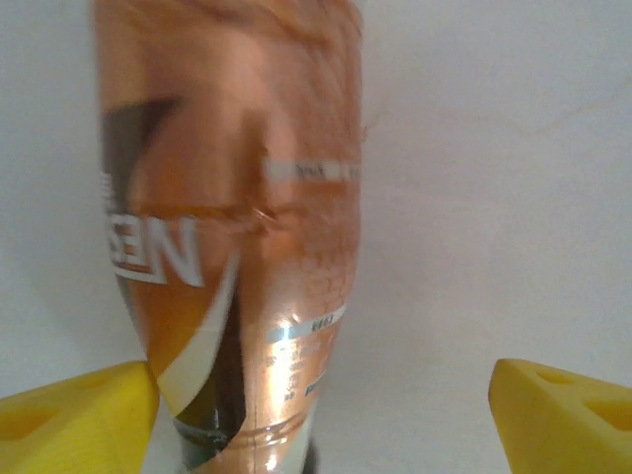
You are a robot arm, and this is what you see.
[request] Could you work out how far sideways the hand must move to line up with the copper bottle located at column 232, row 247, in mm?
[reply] It's 17 mm left.
